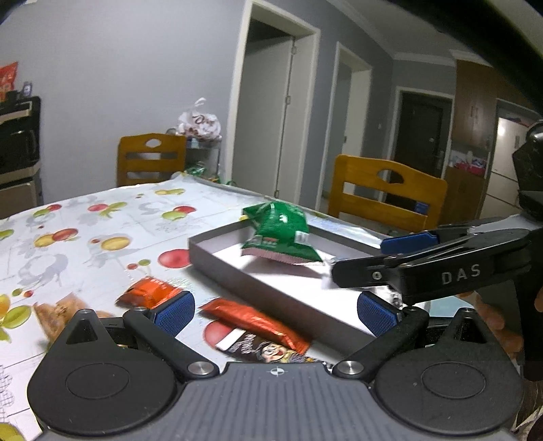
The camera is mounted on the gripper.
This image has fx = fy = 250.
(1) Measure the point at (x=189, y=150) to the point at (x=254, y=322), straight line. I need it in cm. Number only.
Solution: 147.2
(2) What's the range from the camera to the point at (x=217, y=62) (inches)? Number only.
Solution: 56.5
